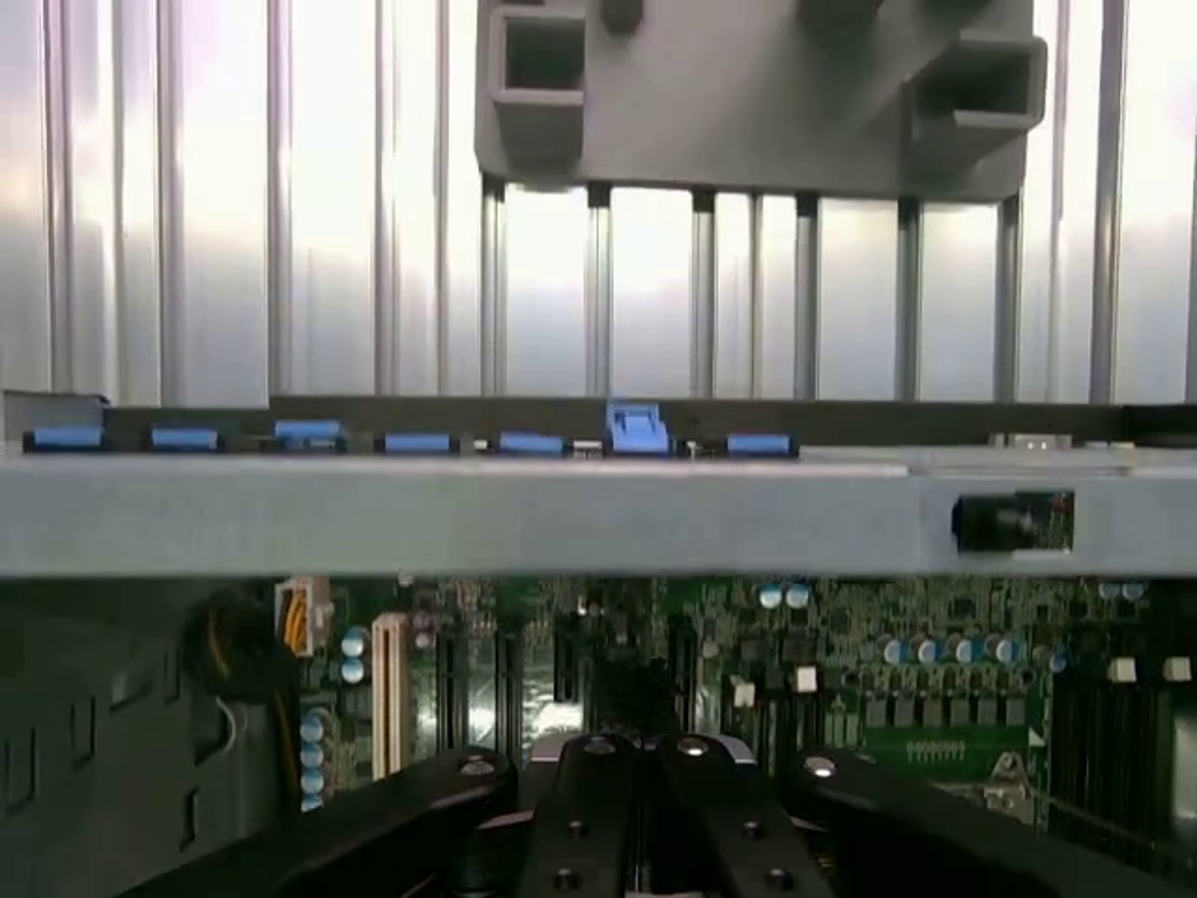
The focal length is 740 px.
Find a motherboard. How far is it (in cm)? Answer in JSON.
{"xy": [928, 674], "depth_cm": 26.7}
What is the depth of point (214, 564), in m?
0.108
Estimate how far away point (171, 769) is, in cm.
19.1
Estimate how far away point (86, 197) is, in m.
0.267
